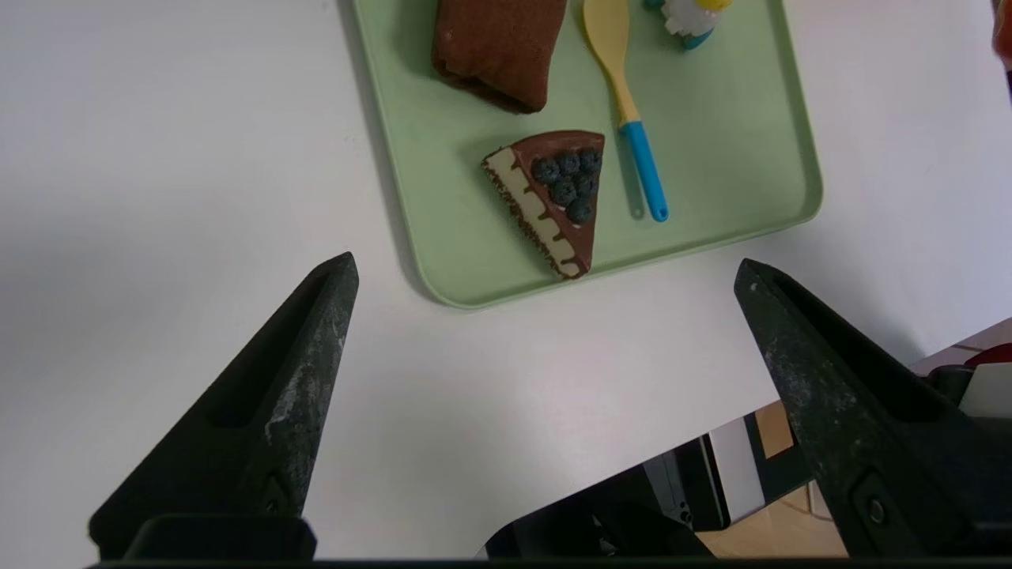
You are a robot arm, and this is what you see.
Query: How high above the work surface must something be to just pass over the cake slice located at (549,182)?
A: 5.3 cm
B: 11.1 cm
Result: A
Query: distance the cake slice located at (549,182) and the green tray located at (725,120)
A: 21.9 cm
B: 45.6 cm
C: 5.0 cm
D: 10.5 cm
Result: A
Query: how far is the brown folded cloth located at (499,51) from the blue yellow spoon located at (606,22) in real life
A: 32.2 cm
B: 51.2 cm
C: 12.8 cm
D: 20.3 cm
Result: C
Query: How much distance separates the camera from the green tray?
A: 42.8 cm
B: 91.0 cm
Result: A
